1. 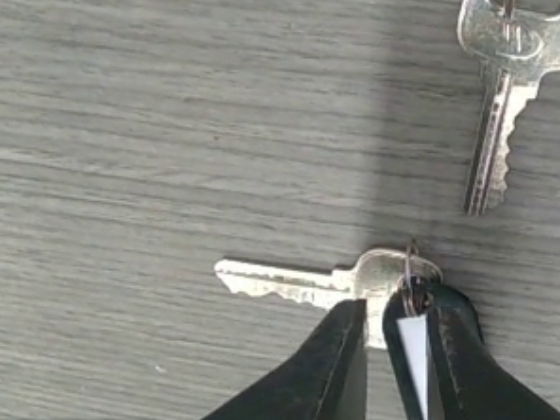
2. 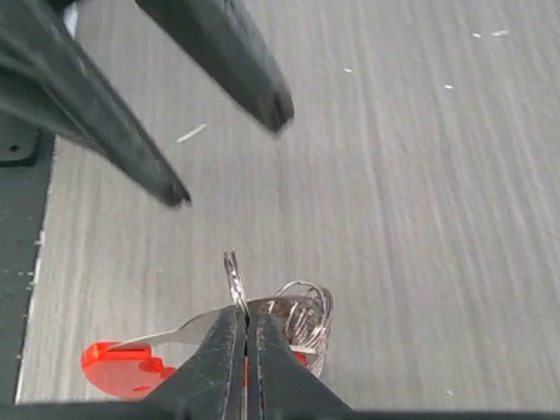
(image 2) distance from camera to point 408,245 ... 34.8 cm
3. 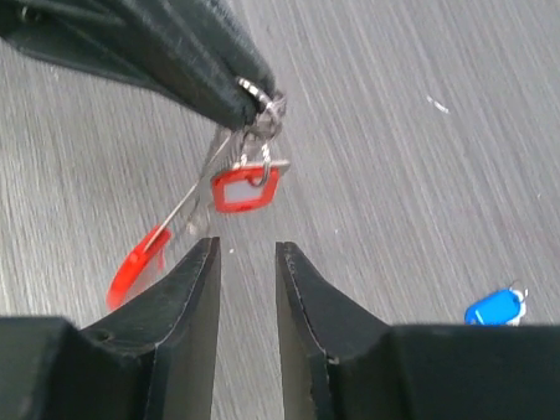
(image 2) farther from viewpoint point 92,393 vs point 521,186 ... point 521,186
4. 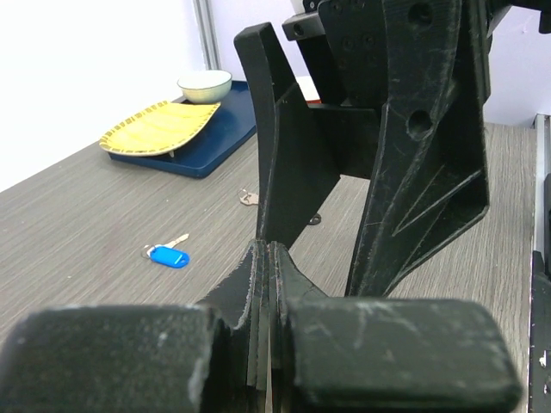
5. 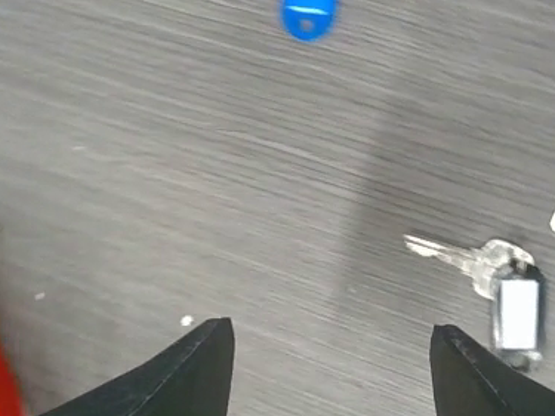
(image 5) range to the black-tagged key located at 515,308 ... 22.6 cm
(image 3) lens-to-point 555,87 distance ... 44.5 cm
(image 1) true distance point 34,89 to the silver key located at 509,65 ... 10.6 cm
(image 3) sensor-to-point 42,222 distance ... 30.1 cm
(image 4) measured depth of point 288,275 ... 10.2 cm
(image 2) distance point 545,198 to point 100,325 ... 29.1 cm
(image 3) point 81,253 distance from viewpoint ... 30.3 cm
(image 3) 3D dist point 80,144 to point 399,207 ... 23.4 cm
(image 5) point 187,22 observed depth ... 26.7 cm
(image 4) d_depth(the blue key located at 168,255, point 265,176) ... 21.5 cm
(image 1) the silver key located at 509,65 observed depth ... 14.5 cm
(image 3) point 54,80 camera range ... 32.6 cm
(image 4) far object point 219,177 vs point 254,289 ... point 219,177
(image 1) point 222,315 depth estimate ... 18.2 cm
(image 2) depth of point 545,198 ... 36.1 cm
